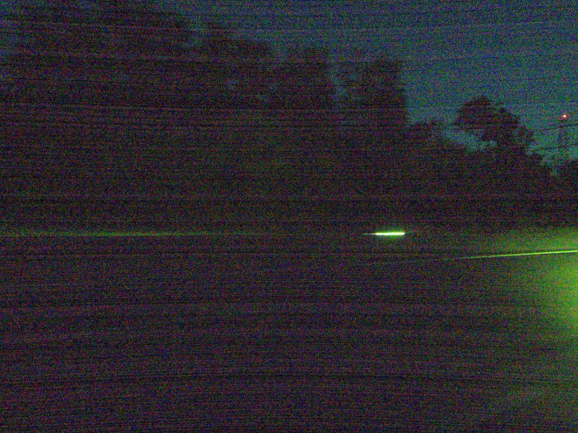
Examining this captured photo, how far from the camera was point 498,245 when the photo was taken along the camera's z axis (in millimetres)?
17466

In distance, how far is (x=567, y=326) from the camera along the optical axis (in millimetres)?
5172

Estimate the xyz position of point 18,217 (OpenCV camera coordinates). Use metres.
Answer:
(-20.23, 0.06, 26.77)

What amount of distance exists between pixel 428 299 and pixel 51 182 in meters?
31.3

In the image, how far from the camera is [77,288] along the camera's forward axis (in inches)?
278

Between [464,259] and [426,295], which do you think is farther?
[464,259]

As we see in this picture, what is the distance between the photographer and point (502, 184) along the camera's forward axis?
5455 centimetres

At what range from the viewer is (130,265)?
902 centimetres

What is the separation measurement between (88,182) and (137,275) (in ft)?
82.7

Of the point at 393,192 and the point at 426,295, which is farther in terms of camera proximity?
the point at 393,192

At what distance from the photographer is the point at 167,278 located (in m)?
8.37

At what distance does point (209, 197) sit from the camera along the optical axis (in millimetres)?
33158

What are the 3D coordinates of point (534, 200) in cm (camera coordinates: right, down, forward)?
(4498, -276, 6497)

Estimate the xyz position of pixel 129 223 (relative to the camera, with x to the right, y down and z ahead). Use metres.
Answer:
(-13.68, 0.62, 30.53)

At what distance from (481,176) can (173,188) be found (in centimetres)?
4013

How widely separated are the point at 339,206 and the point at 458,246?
78.4ft

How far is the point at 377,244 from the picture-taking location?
13502mm

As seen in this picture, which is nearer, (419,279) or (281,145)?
(419,279)

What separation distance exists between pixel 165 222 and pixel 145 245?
75.8ft

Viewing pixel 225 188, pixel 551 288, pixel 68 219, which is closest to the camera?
pixel 551 288

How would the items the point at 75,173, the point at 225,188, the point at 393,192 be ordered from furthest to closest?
the point at 393,192 > the point at 225,188 > the point at 75,173

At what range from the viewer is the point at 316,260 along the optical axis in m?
11.8

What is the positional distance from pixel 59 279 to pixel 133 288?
6.87 feet
